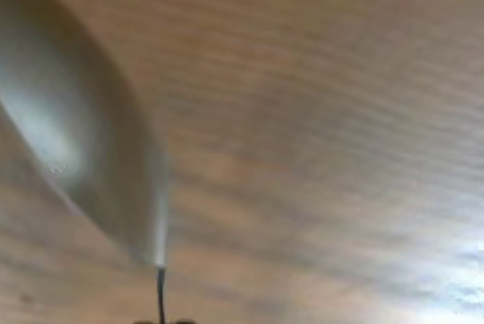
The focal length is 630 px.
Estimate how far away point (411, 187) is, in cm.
11.0
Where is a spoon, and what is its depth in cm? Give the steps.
Position in the image: (55, 80)
Opposite edges: (17, 137), (119, 73)
Size in the image = √((119 - 17)² + (137 - 73)²) = 120 px
Physical size ≈ 2.1 cm
Depth = focal length × physical size / size in the image = 630 × 2.1 / 120 = 11.0 cm
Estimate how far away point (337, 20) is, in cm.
9.8
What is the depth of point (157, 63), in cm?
10.2
